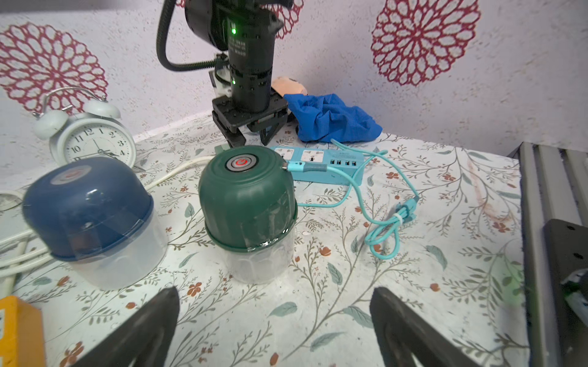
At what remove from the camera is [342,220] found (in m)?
0.266

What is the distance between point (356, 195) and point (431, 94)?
0.298 m

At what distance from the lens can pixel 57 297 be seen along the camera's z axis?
0.713 feet

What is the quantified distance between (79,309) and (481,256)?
41.3cm

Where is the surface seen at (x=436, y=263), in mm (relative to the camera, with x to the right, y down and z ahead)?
(163, 79, 213)

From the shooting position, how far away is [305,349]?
16.6cm

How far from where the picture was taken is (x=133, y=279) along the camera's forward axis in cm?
21.7

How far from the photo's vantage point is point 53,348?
0.587 feet

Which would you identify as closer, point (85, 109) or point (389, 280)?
point (389, 280)

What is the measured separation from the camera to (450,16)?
0.356 m

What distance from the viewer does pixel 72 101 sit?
454 millimetres

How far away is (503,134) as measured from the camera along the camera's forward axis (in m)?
0.375

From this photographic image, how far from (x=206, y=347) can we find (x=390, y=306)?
6.37 inches

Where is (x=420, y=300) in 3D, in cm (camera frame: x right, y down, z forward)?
(12.8, 10.1, 18.7)

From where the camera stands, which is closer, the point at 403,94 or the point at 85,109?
the point at 85,109

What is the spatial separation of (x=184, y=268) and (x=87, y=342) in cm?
9.1

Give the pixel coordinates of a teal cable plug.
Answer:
(295,165)

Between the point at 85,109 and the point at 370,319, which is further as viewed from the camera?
the point at 85,109
